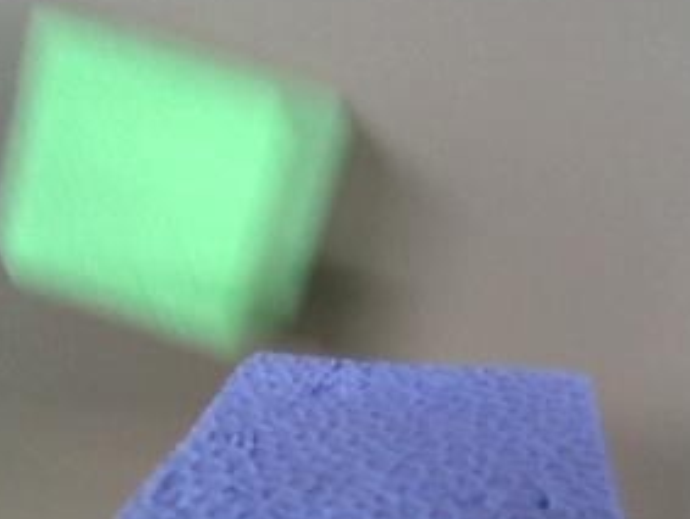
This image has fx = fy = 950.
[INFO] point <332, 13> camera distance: 10.6 inches
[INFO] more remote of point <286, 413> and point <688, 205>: point <688, 205>
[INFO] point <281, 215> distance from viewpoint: 9.4 inches
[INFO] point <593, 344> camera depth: 10.5 inches
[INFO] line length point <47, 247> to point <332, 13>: 3.9 inches
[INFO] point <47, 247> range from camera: 9.2 inches
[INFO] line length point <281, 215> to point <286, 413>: 4.1 inches
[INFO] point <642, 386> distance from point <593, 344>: 0.7 inches
